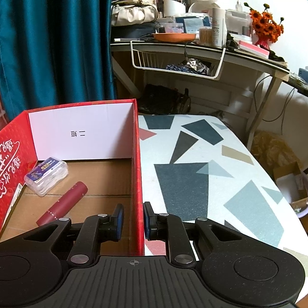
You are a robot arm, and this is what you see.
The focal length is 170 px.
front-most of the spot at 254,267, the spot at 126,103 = the spot at 254,267
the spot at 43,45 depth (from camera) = 41.0 cm
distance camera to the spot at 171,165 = 37.3 cm
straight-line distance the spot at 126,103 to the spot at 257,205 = 31.2 cm
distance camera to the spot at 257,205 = 28.8 cm
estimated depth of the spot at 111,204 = 26.7 cm
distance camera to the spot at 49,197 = 26.5 cm
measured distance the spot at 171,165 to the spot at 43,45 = 54.5 cm
